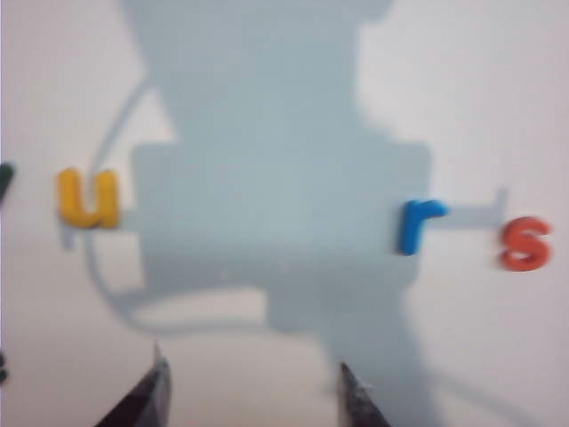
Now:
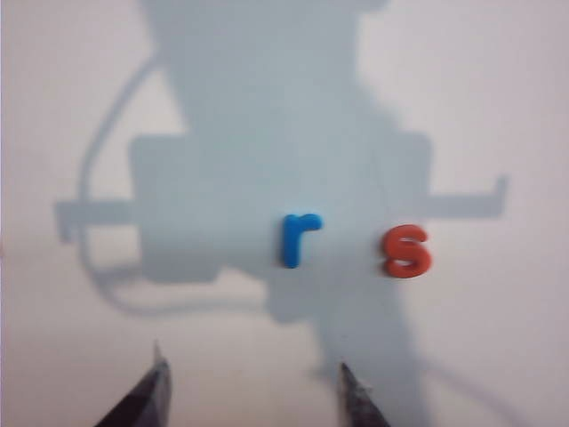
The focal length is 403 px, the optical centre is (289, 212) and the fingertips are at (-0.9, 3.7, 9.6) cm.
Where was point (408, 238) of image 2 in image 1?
[528, 231]
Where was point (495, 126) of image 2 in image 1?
out of view
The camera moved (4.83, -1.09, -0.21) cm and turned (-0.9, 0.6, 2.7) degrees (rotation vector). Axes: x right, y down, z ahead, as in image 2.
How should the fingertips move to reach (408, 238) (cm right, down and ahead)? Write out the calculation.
Match in image 1: (528, 231)
Lens distortion: small
Without the rotation = (528, 231) rotated by (0.9, -0.6, -2.7) degrees = (523, 213)
Disparity in x = 523 − 408 = 115 px
Pixels from centre = 523 − 289 = 234 px
Depth = (focal length × move right − pixels from centre × move ahead) ÷ disparity = (403 × 4.83 − 234 × (-0.21)) ÷ 115 = (1946.49 − (-49.14)) ÷ 115 = 1995.63 ÷ 115 = 17.4 cm
Right of the camera = (x − centre x) × depth ÷ focal length = (408 − 289) × 17.4 ÷ 403 = 5.1 cm
Down from the camera = (y − centre y) × depth ÷ focal length = (238 − 212) × 17.4 ÷ 403 = 1.1 cm
From the fingertips = (right, down, depth) − fingertips = (5.1, 1.1, 17.4) − (-0.9, 3.7, 9.6) = (6.0, -2.6, 7.8) cm
Between the fingers? no
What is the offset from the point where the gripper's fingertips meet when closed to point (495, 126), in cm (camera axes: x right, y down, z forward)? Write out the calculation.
Match in image 1: out of view, so can't triangulate
Depth ≈ 16.6 cm
Right of the camera = (x − centre x) × depth ÷ focal length = (495 − 289) × 16.6 ÷ 403 = 8.5 cm
Down from the camera = (y − centre y) × depth ÷ focal length = (126 − 212) × 16.6 ÷ 403 = -3.5 cm
From the fingertips = (right, down, depth) − fingertips = (8.5, -3.5, 16.6) − (-0.9, 3.7, 9.6) = (9.4, -7.2, 7.0) cm
Between the fingers? no
